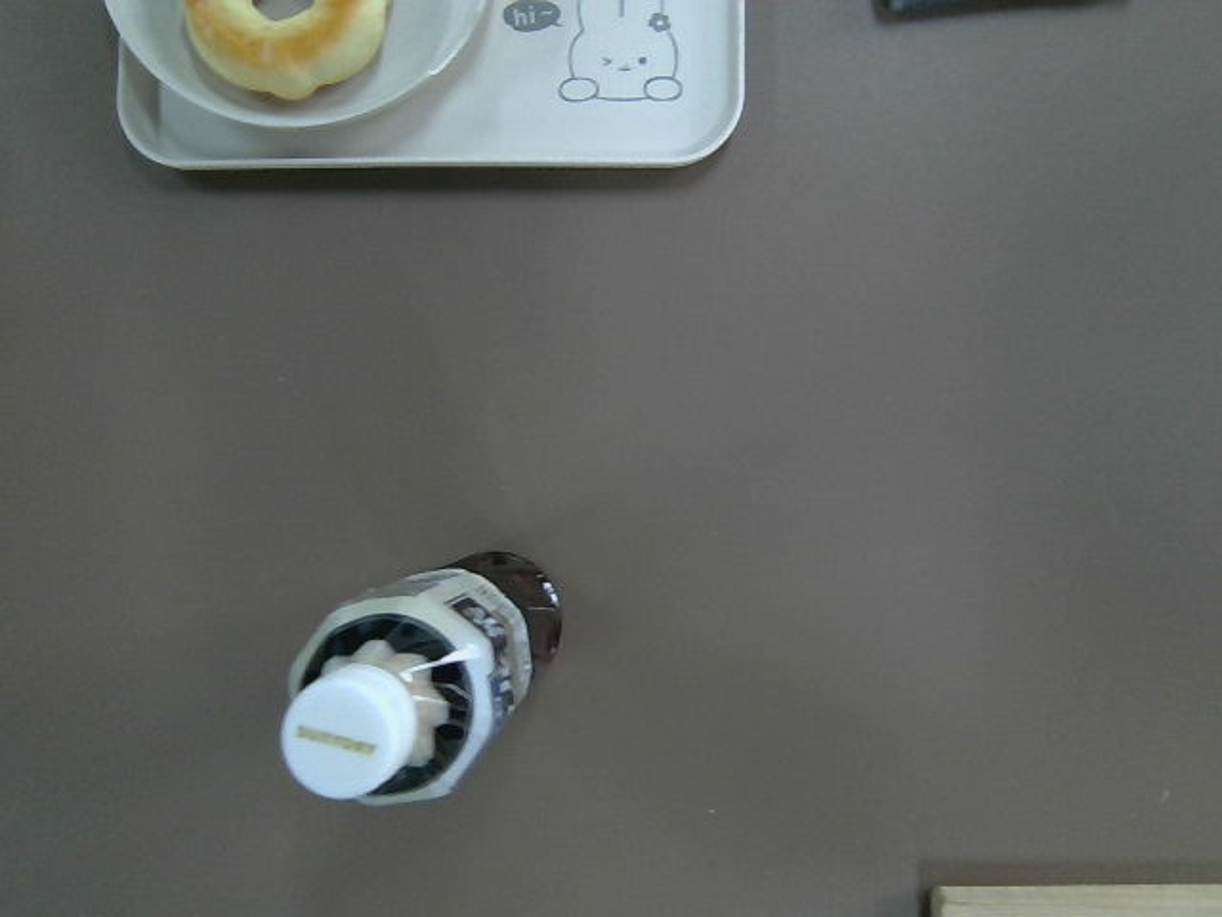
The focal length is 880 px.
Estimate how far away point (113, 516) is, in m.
0.439
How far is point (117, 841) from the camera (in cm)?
43.3
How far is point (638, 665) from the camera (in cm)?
42.3
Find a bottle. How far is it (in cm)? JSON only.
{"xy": [413, 673], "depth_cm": 24.6}
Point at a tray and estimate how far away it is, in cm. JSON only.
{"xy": [531, 94], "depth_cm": 43.6}
